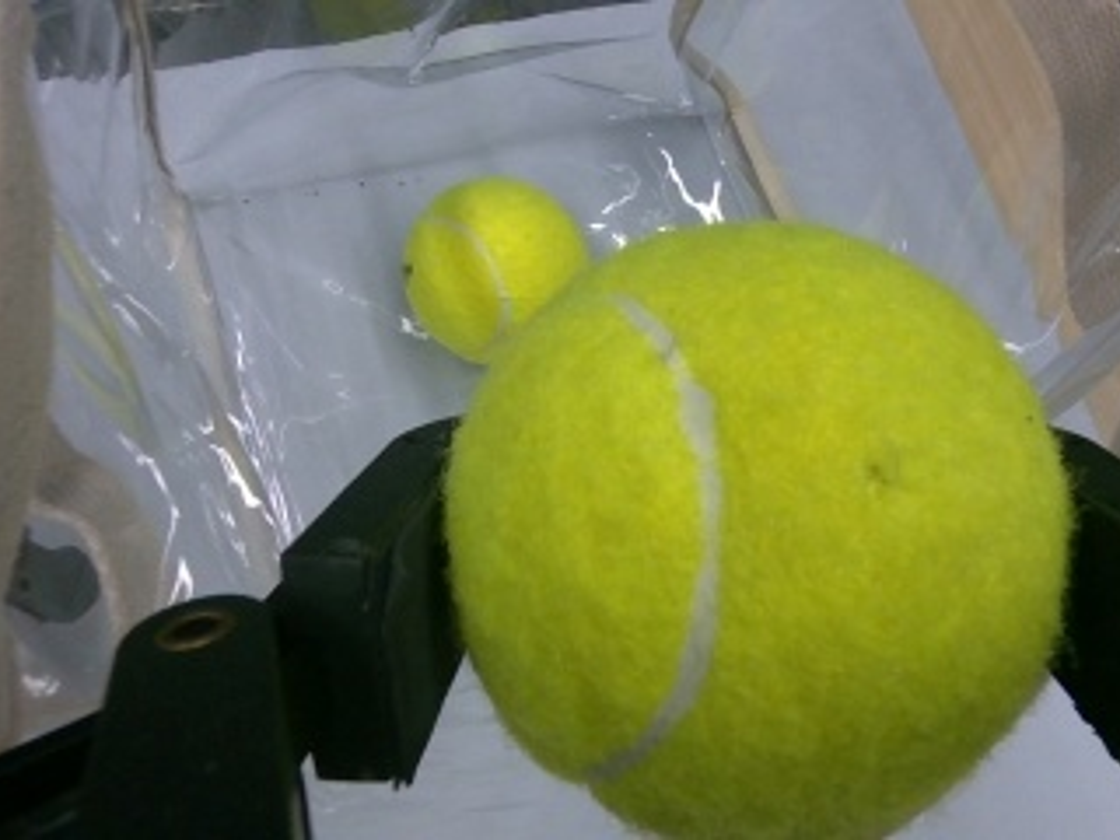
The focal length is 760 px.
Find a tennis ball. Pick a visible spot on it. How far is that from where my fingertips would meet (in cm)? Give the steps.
Where the fingertips would meet: pixel (730, 477), depth: about 11.2 cm
Tennis ball: pixel (757, 488), depth: about 6.4 cm
Forward = object depth - fingertip depth = 6.4 - 11.2 = -4.8 cm
Right of the fingertips: about -0.2 cm
Down from the fingertips: about -0.3 cm
Straight-line distance = sqrt(forward^2 + right^2 + down^2) = sqrt((-4.8)^2 + (-0.2)^2 + (-0.3)^2) = 4.8 cm
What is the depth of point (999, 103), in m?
0.394
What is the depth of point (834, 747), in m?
0.061
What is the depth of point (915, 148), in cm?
37.5
